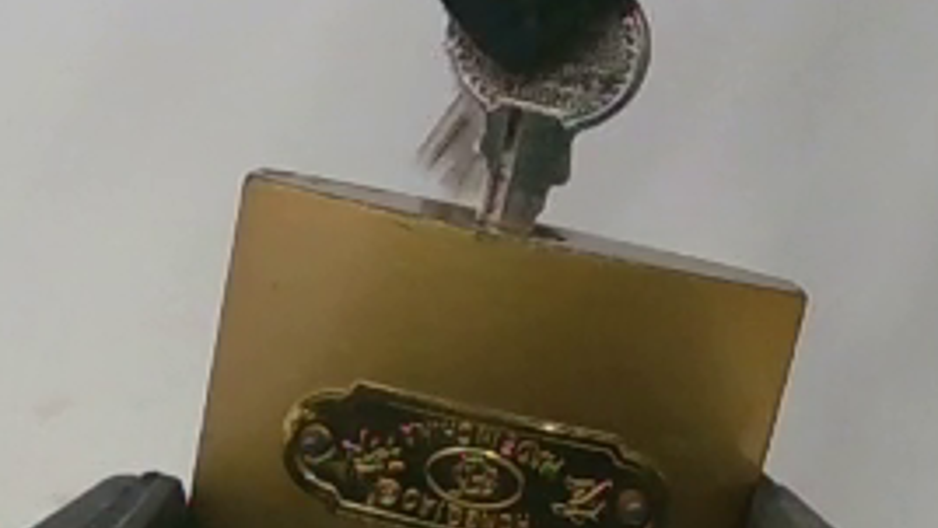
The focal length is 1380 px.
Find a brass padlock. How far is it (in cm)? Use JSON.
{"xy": [481, 442], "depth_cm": 13.2}
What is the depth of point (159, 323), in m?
0.407
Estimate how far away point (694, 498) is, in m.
0.133
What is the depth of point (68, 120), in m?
0.453
